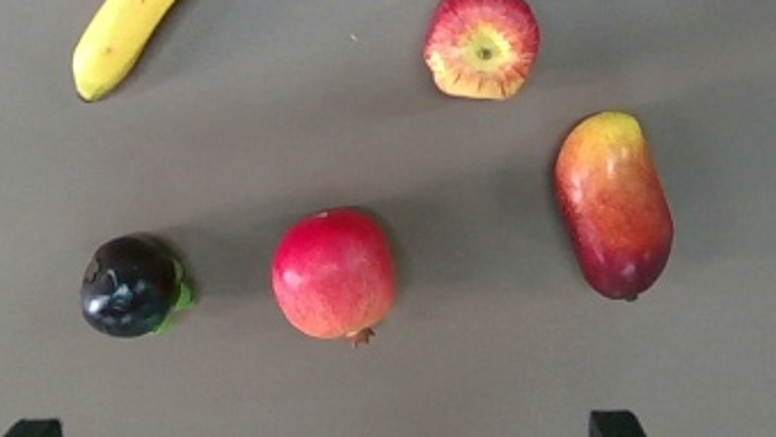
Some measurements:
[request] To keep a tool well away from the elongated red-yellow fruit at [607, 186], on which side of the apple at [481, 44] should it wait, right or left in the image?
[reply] Left
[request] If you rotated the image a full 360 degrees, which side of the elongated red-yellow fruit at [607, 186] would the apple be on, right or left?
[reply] Left
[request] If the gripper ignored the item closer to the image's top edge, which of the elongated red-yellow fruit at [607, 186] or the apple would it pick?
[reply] The elongated red-yellow fruit
